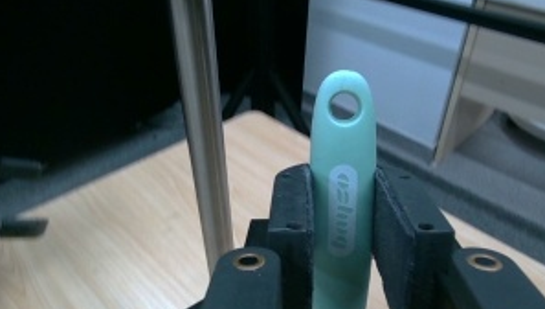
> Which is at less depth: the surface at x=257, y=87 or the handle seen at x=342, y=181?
handle seen at x=342, y=181
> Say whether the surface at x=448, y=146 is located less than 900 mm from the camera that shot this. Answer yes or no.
No.
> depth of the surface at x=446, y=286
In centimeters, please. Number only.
7
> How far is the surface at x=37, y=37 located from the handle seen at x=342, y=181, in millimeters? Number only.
1538
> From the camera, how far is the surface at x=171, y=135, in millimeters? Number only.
1869
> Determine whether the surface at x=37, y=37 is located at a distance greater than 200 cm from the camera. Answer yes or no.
No.
